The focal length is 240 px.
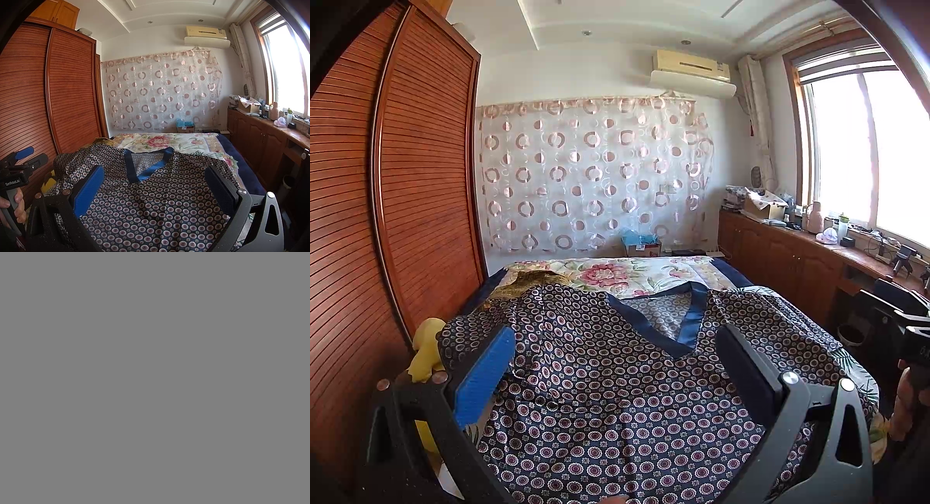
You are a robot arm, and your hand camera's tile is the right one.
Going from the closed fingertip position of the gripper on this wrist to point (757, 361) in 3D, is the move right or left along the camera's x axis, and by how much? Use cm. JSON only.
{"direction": "right", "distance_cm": 5.5}

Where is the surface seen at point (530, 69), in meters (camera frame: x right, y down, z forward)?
(-0.776, -1.790, 1.606)

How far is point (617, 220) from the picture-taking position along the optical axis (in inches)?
84.55

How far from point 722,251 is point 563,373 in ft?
7.41

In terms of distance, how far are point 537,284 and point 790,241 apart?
5.225ft

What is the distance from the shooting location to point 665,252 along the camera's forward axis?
2.18m

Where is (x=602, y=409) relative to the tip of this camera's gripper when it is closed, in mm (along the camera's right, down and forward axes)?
(-13, 152, 130)

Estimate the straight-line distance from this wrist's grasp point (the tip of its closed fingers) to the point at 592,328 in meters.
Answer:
0.31

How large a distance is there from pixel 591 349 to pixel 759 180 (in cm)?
237.4

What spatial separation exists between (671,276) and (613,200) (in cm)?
104.2

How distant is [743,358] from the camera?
8.0cm

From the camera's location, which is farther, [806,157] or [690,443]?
[806,157]

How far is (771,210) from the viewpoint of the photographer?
154.6cm

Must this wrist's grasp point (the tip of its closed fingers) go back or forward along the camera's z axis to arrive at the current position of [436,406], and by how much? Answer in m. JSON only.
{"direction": "back", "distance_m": 0.081}

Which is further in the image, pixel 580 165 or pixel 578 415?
pixel 580 165

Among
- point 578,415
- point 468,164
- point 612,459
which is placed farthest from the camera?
point 468,164

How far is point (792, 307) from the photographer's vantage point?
1.463 ft

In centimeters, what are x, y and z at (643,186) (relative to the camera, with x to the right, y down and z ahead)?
(27.4, -66.4, 207.4)

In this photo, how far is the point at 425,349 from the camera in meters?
0.39

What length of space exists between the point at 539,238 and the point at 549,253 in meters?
0.17

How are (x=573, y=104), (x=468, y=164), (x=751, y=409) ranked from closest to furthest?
(x=751, y=409)
(x=468, y=164)
(x=573, y=104)

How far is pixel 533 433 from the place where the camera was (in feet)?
0.69

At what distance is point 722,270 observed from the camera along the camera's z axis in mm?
1381

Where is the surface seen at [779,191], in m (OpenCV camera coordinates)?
(1.506, -0.625, 1.738)

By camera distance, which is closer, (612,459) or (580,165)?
(612,459)

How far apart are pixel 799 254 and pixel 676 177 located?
127.7 centimetres

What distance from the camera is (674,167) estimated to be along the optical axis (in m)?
2.03
